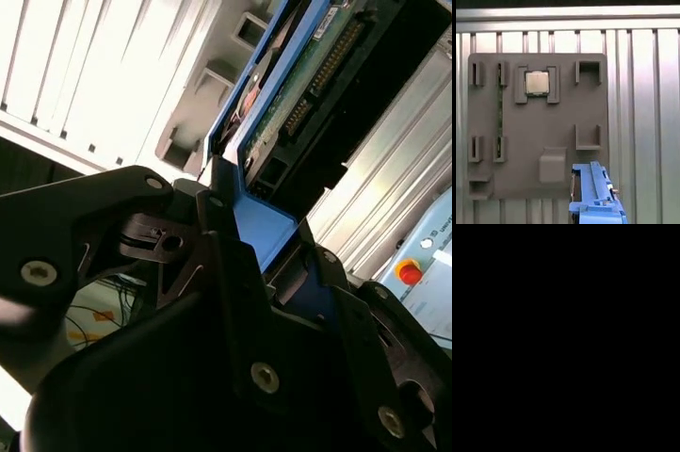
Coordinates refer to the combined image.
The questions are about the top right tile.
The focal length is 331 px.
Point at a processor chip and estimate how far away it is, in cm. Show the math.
Location: (537, 82)
Edges: (536, 71), (536, 95)
Span in pixels = 95 - 71 = 24 px
Real span ≈ 3.5 cm
Distance = focal length · real span / span in pixels = 331 · 3.5 / 24 = 48.3 cm
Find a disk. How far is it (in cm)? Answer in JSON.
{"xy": [594, 218], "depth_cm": 12.6}
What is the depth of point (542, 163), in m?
0.355
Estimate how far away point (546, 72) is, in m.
0.480
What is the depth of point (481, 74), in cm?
47.9
